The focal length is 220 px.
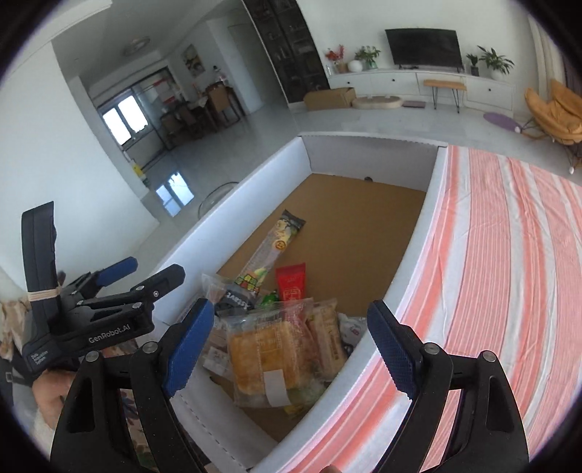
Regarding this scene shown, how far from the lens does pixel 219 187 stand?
6.589 feet

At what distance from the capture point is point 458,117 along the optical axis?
1.463 m

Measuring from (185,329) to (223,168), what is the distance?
2449 millimetres

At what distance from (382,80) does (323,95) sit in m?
0.763

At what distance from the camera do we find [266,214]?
0.453 meters

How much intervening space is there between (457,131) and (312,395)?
213.2 cm

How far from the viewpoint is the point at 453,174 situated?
0.337 meters

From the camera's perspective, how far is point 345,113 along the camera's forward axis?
2.219m

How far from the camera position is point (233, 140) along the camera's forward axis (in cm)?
290.6

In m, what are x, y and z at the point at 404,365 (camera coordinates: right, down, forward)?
(0.045, 0.048, 0.068)

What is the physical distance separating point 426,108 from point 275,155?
234.1cm

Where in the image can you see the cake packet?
(264,360)

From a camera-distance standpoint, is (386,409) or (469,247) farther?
(469,247)

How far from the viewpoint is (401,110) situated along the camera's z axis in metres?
1.878

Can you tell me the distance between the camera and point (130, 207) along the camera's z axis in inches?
64.68

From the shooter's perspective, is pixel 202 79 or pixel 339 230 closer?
pixel 339 230

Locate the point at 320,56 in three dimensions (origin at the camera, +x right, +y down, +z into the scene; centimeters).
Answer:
(42.1, -239.9, 216.8)
